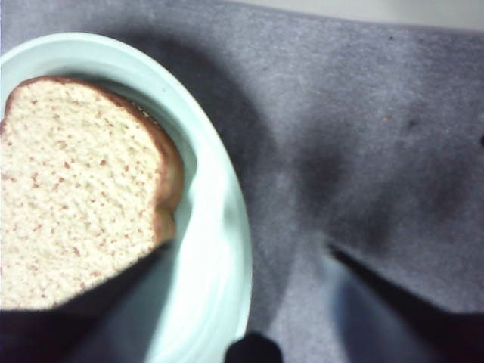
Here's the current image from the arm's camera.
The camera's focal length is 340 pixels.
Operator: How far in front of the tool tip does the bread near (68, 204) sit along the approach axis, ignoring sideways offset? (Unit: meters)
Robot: 0.032 meters or so.
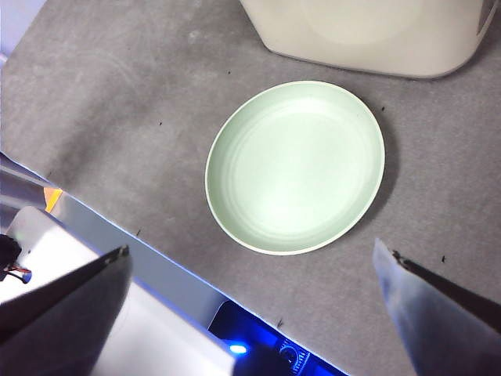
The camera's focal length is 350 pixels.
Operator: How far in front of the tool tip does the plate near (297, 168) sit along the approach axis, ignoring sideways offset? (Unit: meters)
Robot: 0.261 meters or so.
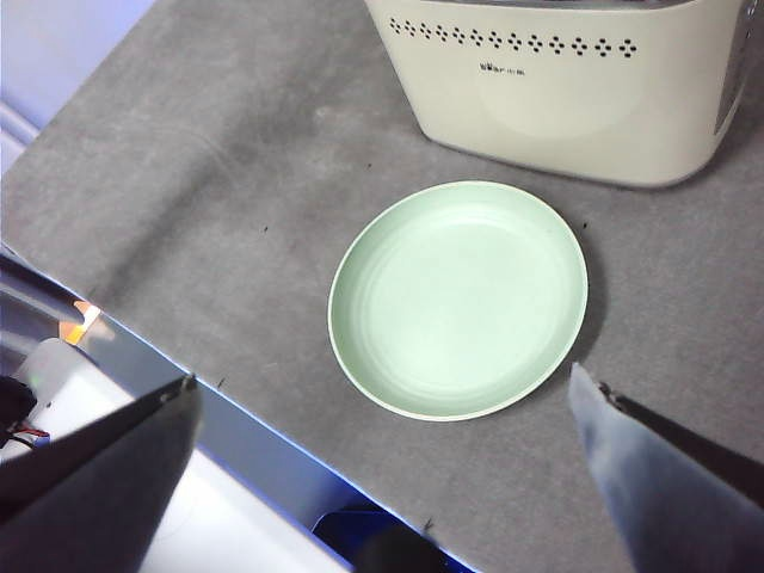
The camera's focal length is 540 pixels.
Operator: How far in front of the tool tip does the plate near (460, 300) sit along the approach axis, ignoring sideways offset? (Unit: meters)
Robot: 0.277 meters or so.
